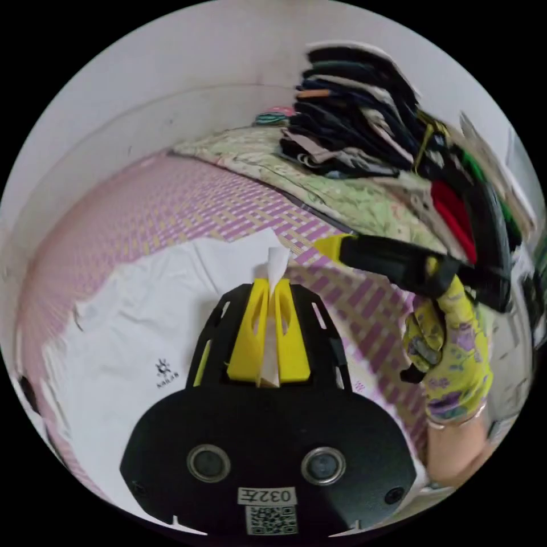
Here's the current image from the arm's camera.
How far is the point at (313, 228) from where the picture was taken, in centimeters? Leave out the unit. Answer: 33.7
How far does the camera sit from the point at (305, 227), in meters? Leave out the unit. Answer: 0.340
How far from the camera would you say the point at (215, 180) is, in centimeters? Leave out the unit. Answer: 49.7
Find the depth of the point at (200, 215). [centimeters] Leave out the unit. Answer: 36.9
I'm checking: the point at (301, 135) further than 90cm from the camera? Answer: nope
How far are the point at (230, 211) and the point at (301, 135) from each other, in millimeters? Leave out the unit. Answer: 323
